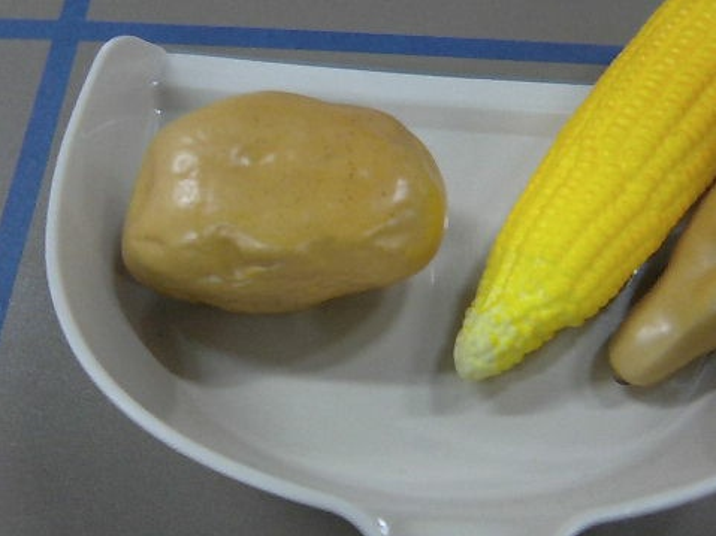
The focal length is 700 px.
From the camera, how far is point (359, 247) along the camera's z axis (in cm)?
18.9

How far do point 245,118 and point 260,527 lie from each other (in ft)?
0.38

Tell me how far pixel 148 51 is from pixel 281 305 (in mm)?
117

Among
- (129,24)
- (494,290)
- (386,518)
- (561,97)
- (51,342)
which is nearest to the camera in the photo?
(386,518)

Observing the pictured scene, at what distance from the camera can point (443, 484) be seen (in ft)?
0.66

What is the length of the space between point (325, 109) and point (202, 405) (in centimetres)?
9.5

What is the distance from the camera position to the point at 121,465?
0.21 m

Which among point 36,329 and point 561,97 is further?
point 561,97

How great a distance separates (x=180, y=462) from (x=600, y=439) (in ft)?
0.41

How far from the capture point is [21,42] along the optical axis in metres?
0.27

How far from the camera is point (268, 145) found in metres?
0.19

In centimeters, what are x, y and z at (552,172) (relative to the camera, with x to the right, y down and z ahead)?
(5.9, -2.9, 20.6)

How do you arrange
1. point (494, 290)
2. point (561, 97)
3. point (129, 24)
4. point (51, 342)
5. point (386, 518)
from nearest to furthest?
point (386, 518) → point (494, 290) → point (51, 342) → point (561, 97) → point (129, 24)

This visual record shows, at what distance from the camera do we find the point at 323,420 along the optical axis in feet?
0.69

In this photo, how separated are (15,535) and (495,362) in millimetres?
142

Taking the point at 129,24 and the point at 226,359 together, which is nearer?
the point at 226,359

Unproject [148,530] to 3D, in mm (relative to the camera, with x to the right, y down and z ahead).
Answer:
(-58, 73, 200)

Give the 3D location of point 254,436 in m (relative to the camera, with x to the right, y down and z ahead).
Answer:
(-0.030, 0.050, 0.208)

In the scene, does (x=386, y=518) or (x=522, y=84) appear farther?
(x=522, y=84)

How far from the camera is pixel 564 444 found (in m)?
0.20

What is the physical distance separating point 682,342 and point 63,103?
225 millimetres

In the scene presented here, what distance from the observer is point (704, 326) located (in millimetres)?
192

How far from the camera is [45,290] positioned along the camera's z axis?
0.23 meters
